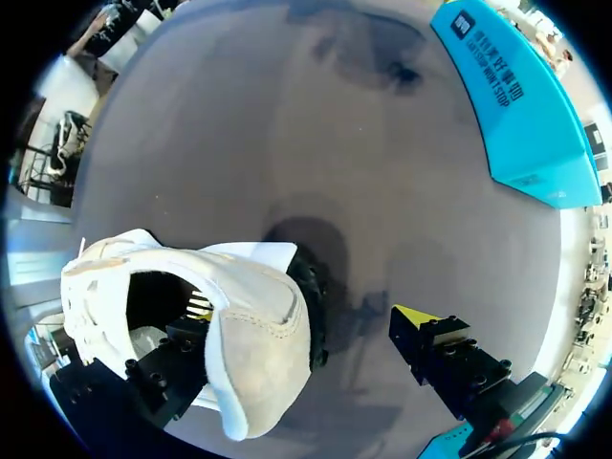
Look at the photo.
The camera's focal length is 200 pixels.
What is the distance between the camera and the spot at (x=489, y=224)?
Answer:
Approximately 16.7 centimetres
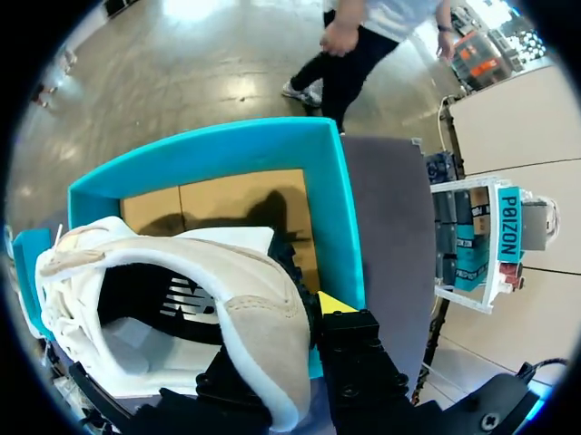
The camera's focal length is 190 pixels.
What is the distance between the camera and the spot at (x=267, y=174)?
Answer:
Approximately 30.0 centimetres
